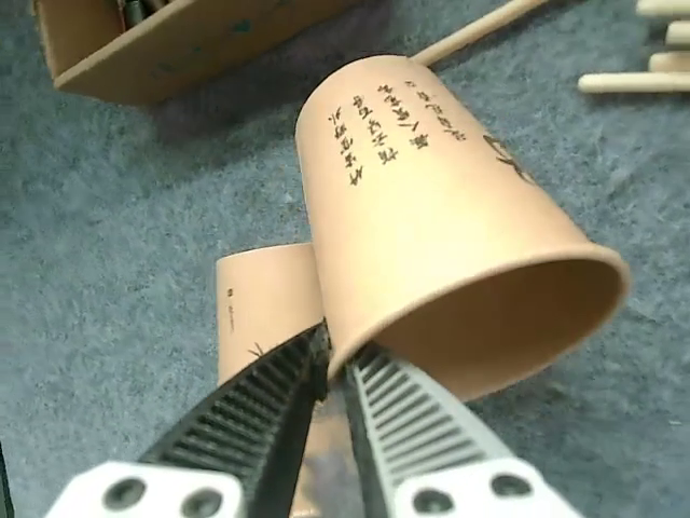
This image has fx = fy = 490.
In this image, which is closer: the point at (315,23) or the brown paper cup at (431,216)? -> The brown paper cup at (431,216) is closer.
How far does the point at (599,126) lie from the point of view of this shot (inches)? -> 6.4 in from the camera.
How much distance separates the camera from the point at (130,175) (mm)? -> 278 mm from the camera.
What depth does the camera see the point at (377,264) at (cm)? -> Maybe 10.8 cm.
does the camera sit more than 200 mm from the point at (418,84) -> No.
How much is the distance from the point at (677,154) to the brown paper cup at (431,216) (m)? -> They're about 0.098 m apart.
